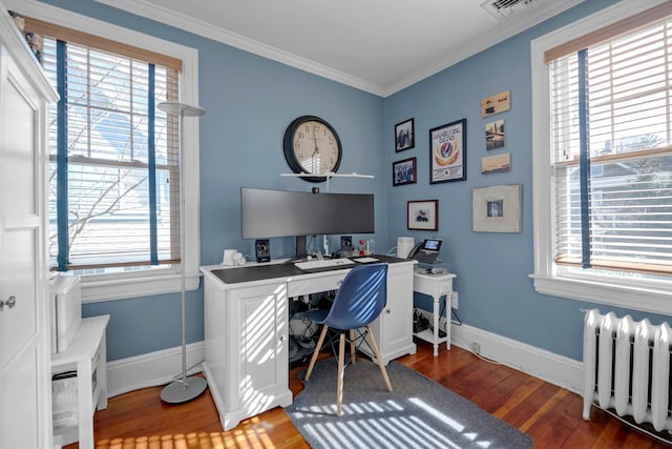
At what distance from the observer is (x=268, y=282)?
1.75 metres

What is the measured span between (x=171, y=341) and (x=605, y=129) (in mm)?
3260

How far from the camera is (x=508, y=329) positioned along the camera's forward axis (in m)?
2.32

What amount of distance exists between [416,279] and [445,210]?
27.8 inches

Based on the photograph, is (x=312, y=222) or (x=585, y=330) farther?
(x=312, y=222)

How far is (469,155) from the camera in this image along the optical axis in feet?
8.36

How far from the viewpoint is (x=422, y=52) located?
2613mm

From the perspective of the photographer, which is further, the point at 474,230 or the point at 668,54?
the point at 474,230

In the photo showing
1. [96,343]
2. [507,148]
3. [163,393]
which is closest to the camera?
[96,343]

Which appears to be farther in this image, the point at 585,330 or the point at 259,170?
the point at 259,170

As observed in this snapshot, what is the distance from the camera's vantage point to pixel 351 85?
10.1 ft

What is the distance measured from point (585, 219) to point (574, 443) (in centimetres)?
129

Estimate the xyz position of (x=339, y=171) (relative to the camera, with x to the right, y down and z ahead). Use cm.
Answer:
(4, -54, 304)

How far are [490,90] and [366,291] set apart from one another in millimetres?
1940

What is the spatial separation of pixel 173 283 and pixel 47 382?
104cm

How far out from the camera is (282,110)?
2.63 m

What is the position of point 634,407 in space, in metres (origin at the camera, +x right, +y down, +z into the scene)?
(1.56, 0.95, 1.53)

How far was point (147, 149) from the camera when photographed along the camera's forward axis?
206 centimetres

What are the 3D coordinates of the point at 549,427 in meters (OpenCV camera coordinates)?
(1.19, 1.13, 1.64)

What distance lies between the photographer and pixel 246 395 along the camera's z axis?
1708mm

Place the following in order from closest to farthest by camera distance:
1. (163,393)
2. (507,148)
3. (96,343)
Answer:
(96,343) → (163,393) → (507,148)

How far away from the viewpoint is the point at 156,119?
209cm

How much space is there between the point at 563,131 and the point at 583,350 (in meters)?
1.46
